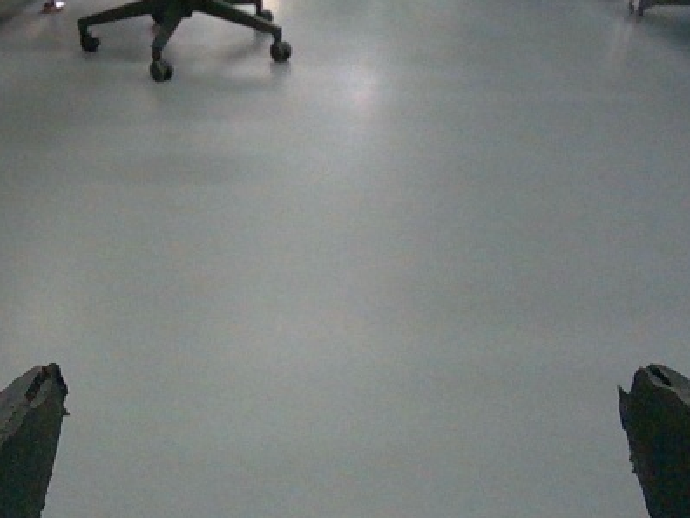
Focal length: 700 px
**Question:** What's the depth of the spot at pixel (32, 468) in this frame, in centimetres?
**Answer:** I'd say 8.9 centimetres.

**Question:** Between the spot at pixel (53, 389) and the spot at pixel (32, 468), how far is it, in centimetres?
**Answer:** Best guess: 1.3 centimetres.

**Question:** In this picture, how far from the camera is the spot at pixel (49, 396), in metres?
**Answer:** The camera is 0.096 metres from the spot at pixel (49, 396).

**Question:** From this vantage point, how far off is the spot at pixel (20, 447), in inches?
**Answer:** That's 3.4 inches.

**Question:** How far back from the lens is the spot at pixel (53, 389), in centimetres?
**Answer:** It's 9.9 centimetres away.

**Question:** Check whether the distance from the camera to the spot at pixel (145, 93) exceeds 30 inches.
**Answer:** Yes.

